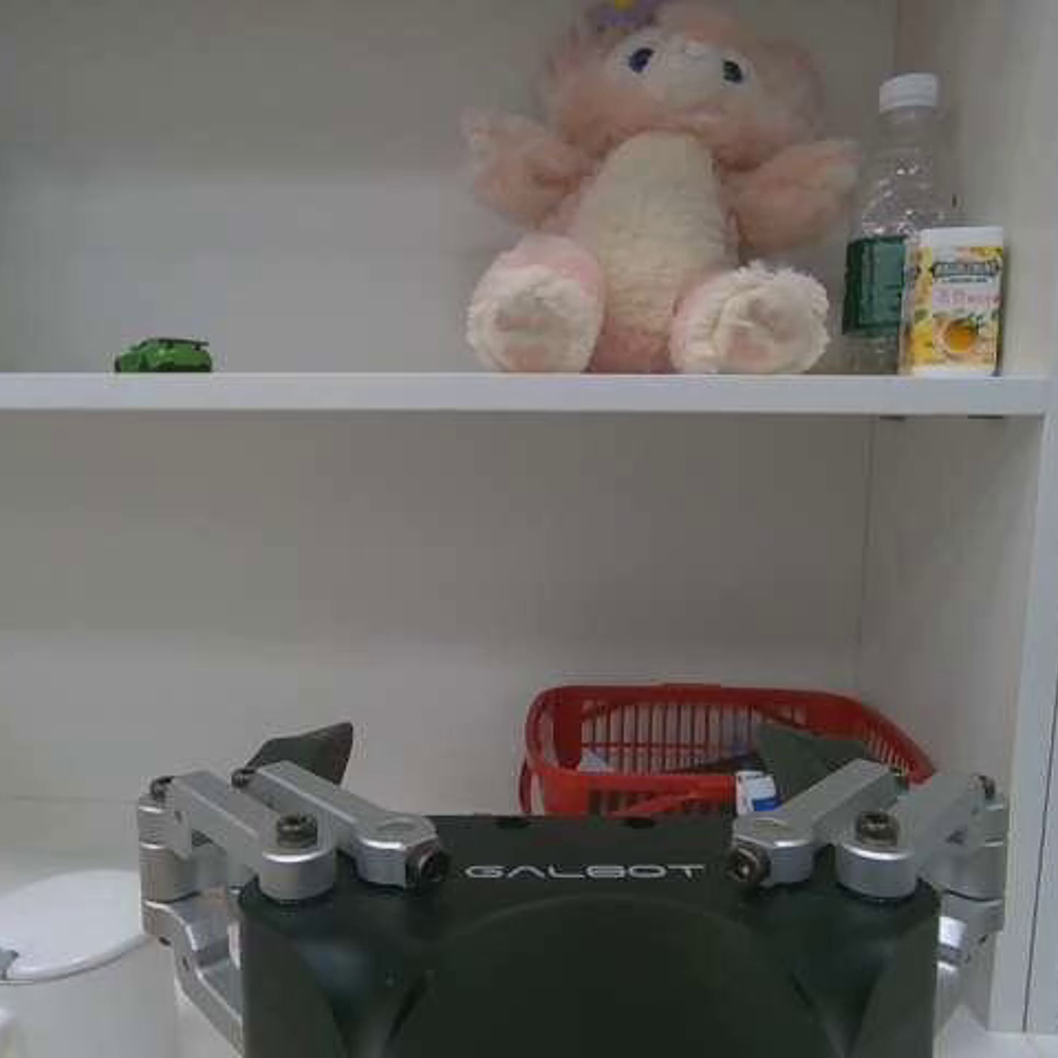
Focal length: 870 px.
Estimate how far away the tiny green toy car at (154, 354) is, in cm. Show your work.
Physical size ≈ 5.2 cm
Edge pixels: (124, 354), (208, 354)
Apparent size = 208 - 124 = 84 px
Distance = focal length * physical size / apparent size = 870 * 5.2 / 84 = 53.9 cm
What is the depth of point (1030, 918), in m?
0.46
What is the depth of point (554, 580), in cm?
68.8
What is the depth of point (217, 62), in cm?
64.9
